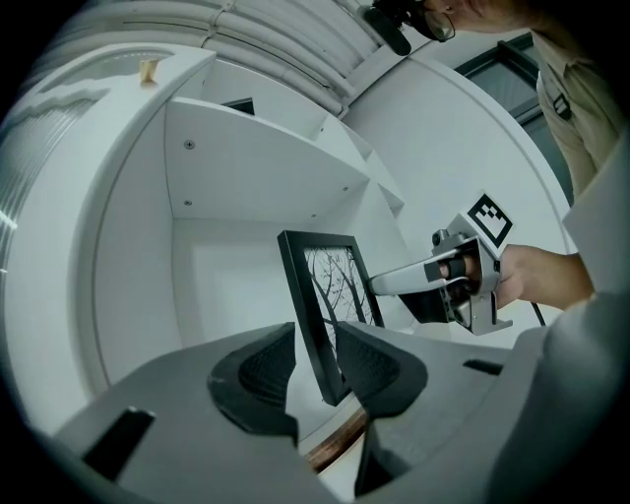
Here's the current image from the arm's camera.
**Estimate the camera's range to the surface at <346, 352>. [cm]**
9.8 cm

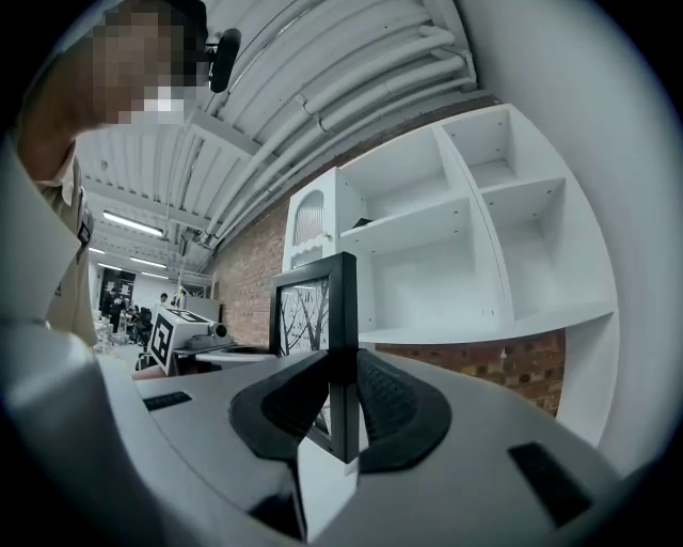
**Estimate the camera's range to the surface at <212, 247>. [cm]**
246.1 cm

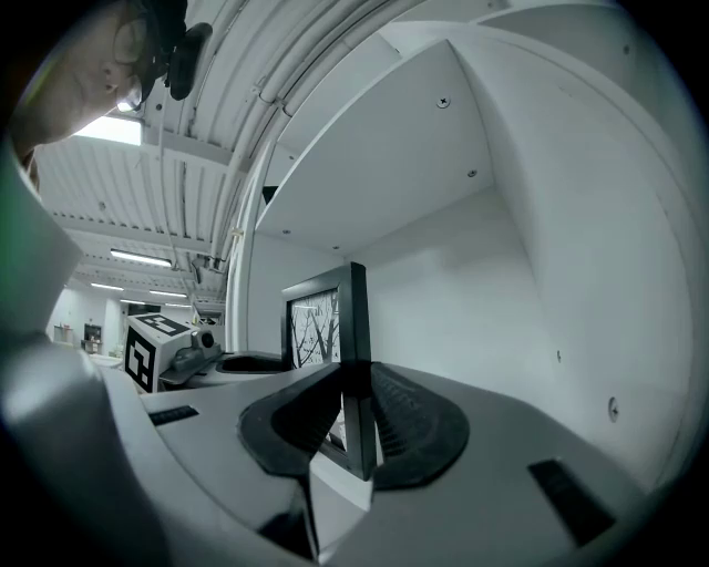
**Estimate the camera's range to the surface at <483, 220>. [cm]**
23.9 cm

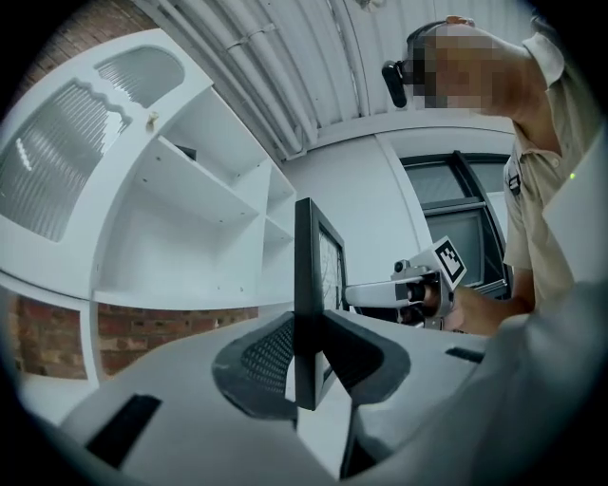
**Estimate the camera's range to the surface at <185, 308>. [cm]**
22.1 cm

